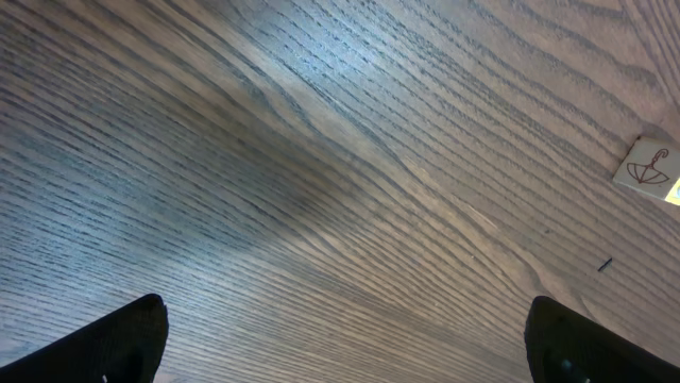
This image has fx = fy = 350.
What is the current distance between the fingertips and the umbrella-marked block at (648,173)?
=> 0.213 metres
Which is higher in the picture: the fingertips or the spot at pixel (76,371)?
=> the fingertips
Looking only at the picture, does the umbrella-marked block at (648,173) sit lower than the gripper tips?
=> no
